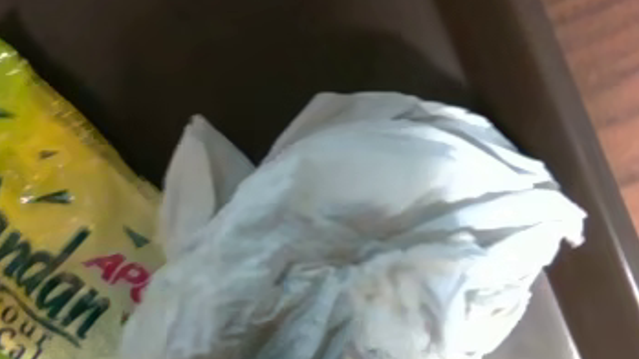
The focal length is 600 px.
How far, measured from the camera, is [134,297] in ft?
0.39

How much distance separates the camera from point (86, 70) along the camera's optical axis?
123 mm

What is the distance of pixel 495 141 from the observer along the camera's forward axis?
0.368 ft

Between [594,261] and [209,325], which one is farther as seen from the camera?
[594,261]

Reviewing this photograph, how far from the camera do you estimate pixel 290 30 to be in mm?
124

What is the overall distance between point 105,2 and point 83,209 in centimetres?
4.3

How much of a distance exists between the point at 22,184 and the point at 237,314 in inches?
2.16

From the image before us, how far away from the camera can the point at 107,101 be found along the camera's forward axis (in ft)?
0.41

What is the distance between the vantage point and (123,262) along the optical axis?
119 mm

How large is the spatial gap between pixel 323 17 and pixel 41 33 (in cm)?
5.9

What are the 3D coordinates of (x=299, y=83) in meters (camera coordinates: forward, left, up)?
(0.125, 0.004, 0.020)

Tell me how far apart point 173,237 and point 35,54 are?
0.171 feet

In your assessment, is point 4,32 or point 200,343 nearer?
point 200,343

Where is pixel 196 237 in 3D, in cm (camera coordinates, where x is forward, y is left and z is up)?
(10.3, 2.2, -1.0)

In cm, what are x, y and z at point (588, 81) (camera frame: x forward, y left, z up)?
(12.9, -5.7, 2.1)

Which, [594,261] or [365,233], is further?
[594,261]

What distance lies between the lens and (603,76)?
129 mm

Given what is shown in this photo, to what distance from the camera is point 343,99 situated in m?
0.11

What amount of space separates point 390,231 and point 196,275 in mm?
33

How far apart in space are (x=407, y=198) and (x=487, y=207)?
0.01 m

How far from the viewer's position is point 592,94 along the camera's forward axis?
12.9 centimetres
